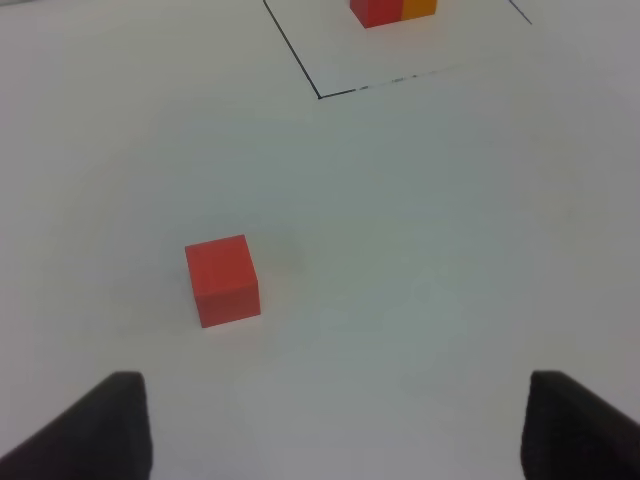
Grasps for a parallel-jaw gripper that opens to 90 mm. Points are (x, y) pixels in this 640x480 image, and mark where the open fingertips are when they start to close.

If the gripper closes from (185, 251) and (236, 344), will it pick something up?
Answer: Yes

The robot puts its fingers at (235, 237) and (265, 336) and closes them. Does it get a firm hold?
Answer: Yes

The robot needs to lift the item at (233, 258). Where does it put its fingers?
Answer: [[178, 301], [269, 279]]

